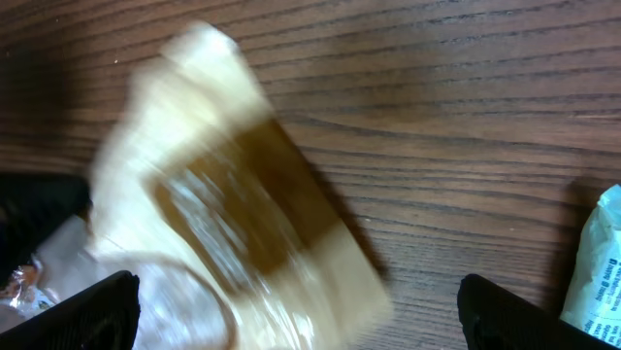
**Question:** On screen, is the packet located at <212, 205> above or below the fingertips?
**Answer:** above

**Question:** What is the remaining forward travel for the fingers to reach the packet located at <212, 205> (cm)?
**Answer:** 7.3 centimeters

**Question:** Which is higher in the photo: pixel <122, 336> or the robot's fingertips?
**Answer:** the robot's fingertips

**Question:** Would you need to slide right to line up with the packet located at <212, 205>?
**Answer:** nope

